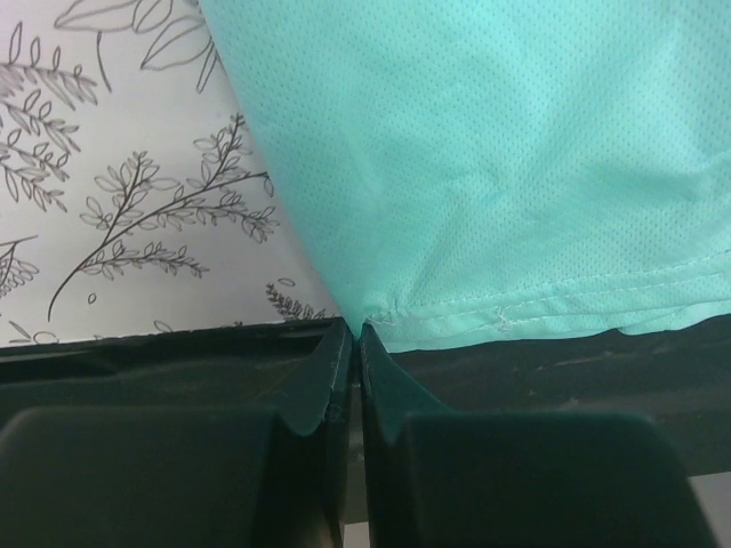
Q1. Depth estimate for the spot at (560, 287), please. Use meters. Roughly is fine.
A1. The spot at (560, 287) sits about 0.15 m away.

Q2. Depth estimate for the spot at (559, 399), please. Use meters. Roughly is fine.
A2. The spot at (559, 399) sits about 0.19 m away.

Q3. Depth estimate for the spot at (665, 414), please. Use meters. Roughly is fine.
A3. The spot at (665, 414) sits about 0.20 m away.

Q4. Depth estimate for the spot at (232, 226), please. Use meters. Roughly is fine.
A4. The spot at (232, 226) sits about 0.12 m away.

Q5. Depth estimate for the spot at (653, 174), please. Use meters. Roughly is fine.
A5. The spot at (653, 174) sits about 0.12 m away.

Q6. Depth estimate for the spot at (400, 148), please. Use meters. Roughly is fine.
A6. The spot at (400, 148) sits about 0.12 m away.

